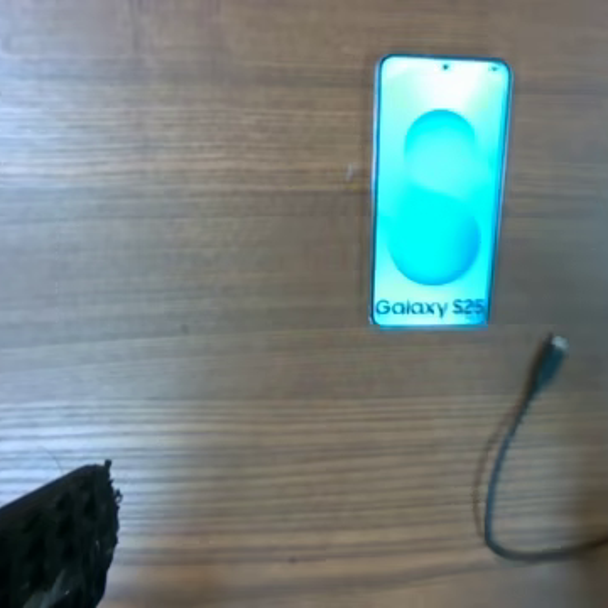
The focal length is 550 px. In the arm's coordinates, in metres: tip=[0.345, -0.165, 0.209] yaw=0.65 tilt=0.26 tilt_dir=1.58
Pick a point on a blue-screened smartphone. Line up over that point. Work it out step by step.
Blue-screened smartphone: at (441, 93)
Spot straight below the gripper: (318, 267)
Offset right in the image ≈ 0.064 m
Offset up in the image ≈ 0.093 m
Image right, in the arm's axes = (cos(yaw), sin(yaw)) = (cos(0.65), sin(0.65)) = (0.796, 0.605)
Image up, in the arm's axes = (-sin(yaw), cos(yaw)) = (-0.605, 0.796)
Move = offset right * image right + offset up * image up = 0.064 * (0.796, 0.605) + 0.093 * (-0.605, 0.796) = (-0.005, 0.113) m
New position = tip + move = (0.345, -0.165) + (-0.005, 0.113) = (0.340, -0.052) m
Distance to move = sqrt((-0.005)^2 + 0.113^2) = 0.113 m
Already lined up (within 0.02 m)? 0.113 >= 0.02, so no
